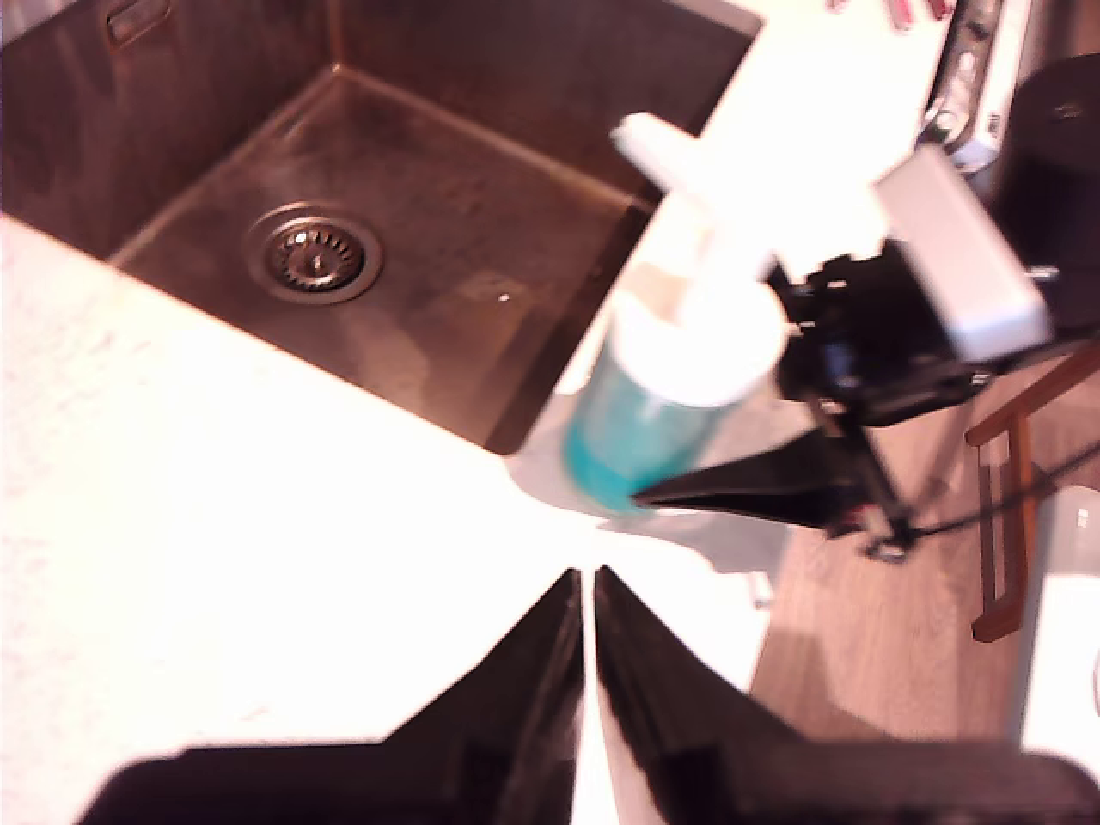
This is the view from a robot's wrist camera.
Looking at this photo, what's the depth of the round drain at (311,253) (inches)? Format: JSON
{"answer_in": 25.0}

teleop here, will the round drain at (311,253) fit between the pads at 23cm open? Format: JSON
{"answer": true}

